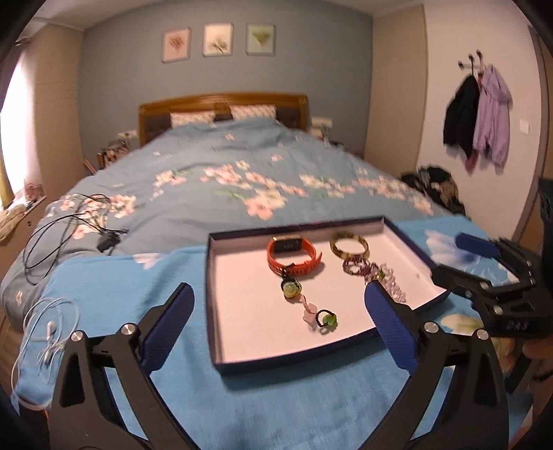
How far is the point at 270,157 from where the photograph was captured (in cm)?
115.3

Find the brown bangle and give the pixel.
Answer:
[348,245]

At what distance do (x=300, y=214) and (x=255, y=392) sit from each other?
436 mm

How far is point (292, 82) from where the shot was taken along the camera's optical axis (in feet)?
6.34

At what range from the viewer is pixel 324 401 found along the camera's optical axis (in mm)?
130

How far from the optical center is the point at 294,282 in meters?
0.25

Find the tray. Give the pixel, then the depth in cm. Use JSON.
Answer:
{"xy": [242, 362], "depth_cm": 13.7}

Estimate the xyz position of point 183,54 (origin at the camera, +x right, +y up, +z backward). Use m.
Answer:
(-0.986, 1.736, -1.512)

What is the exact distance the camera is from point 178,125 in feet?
5.62

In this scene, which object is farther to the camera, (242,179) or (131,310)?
(242,179)

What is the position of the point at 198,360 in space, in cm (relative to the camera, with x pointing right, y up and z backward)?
(-7.4, -12.7, -15.7)

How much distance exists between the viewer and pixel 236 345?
0.580ft

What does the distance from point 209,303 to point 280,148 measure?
1263mm

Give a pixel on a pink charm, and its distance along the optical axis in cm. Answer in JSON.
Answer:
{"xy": [310, 313], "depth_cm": 20.8}

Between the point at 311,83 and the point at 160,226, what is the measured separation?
2.27 m

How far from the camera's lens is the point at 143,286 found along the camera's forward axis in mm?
218

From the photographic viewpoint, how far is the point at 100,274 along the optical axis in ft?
0.74

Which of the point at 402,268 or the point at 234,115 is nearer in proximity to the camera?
the point at 402,268

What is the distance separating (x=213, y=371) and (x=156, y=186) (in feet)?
2.38

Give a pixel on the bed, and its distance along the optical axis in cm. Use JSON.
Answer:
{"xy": [225, 166], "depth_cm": 80.6}

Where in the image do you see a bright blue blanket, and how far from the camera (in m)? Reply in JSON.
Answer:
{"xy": [104, 277], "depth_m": 0.221}

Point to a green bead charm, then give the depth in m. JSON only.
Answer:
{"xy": [290, 289], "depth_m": 0.233}

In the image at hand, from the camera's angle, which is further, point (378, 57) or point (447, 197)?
point (378, 57)
